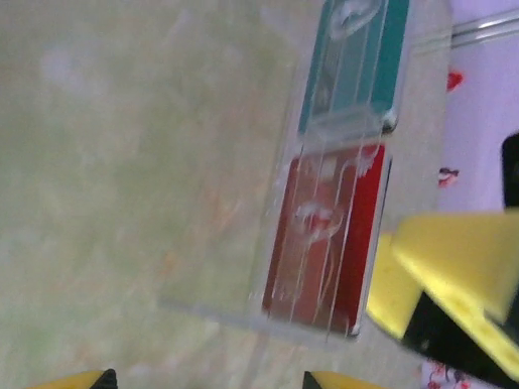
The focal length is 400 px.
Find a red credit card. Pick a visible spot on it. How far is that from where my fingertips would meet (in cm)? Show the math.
Where the fingertips would meet: at (208, 365), depth ~ 9.5 cm
Red credit card: at (318, 261), depth ~ 17.9 cm
Forward = object depth - fingertip depth = 17.9 - 9.5 = 8.4 cm
Right of the fingertips ~ 5.1 cm
Down from the fingertips ~ -2.1 cm
Total distance = sqrt(forward**2 + right**2 + down**2) = sqrt(8.4**2 + 5.1**2 + (-2.1)**2) = 10.0 cm
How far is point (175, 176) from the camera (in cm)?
21.9
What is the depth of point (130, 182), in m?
0.20
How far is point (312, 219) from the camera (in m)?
0.18
